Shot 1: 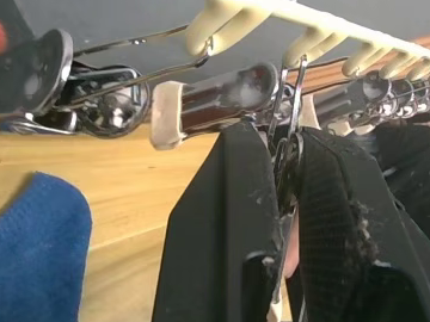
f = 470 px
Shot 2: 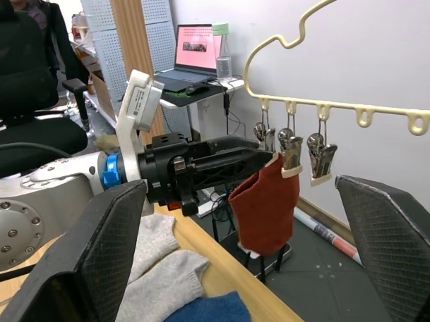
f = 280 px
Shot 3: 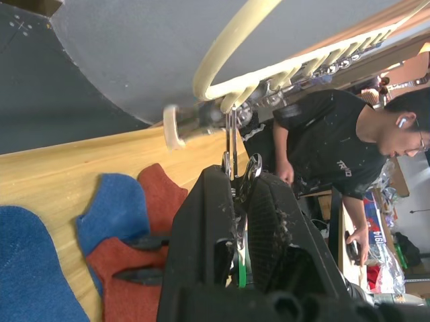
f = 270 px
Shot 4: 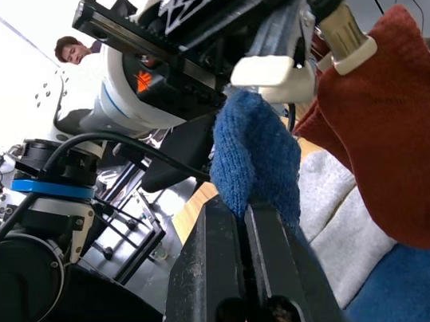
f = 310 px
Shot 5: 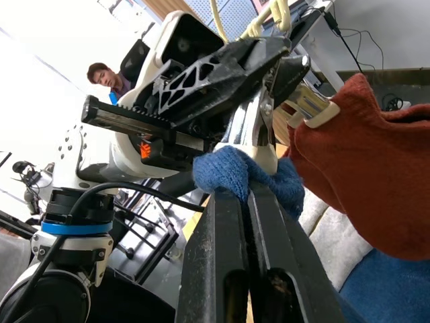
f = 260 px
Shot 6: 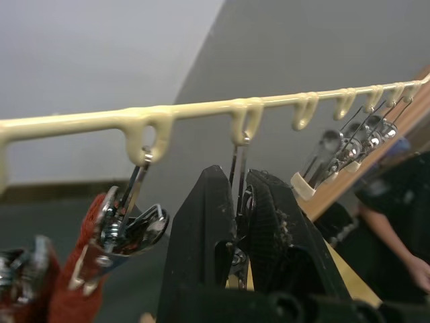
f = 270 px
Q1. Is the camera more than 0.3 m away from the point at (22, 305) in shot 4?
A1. no

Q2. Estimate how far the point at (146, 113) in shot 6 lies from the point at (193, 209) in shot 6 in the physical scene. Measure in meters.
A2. 0.033 m

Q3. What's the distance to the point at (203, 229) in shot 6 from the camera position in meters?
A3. 0.066 m

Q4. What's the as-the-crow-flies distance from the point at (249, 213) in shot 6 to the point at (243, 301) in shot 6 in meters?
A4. 0.040 m

